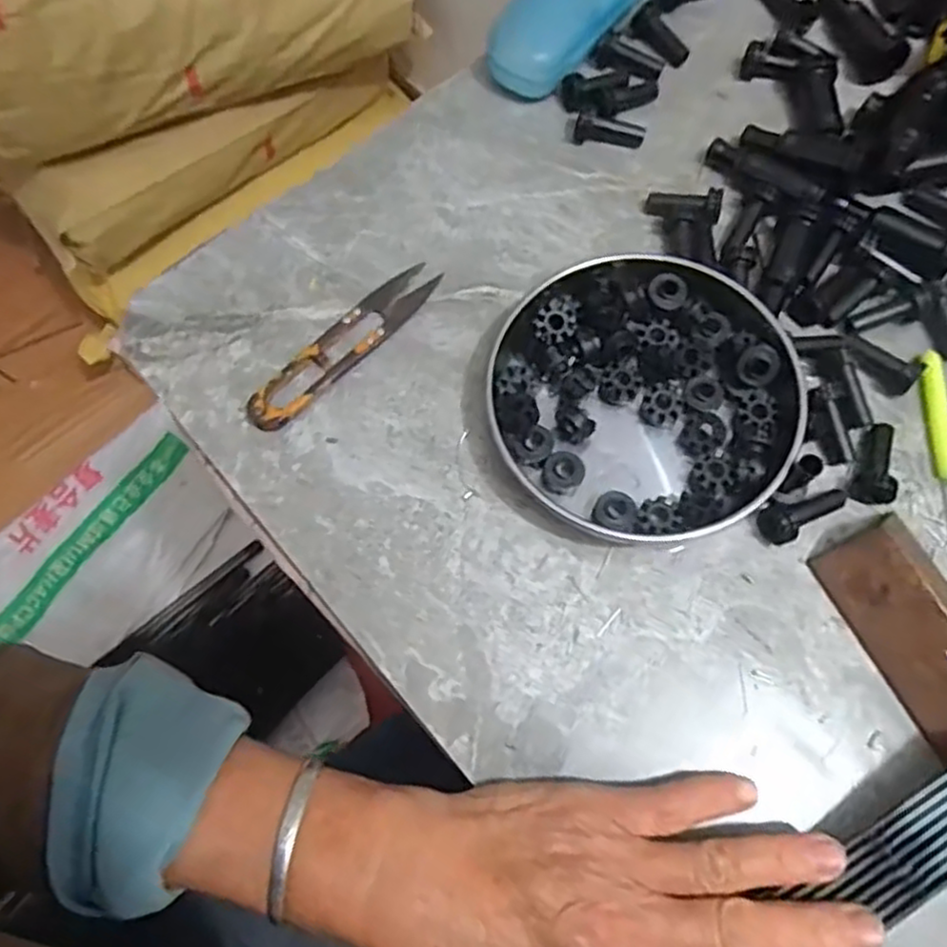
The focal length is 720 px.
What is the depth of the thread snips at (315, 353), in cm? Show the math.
Edge pixels: (258, 429), (440, 274)
Physical span ≈ 12.0 cm
Span in pixels = √((440 - 258)² + (429 - 274)²) = 239 px
Distance from the camera = focal length × physical span / span in pixels = 720 × 12.0 / 239 = 36.2 cm
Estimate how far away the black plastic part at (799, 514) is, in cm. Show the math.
Edge pixels: (756, 521), (846, 502)
Physical span ≈ 4.1 cm
Span in pixels = √((846 - 756)² + (521 - 502)²) = 92 px
Distance from the camera = focal length × physical span / span in pixels = 720 × 4.1 / 92 = 32.1 cm
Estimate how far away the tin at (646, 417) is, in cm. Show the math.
Edge pixels: (485, 403), (808, 403)
Physical span ≈ 15.2 cm
Span in pixels = 808 - 485 = 323 px
Distance from the camera = focal length × physical span / span in pixels = 720 × 15.2 / 323 = 33.9 cm
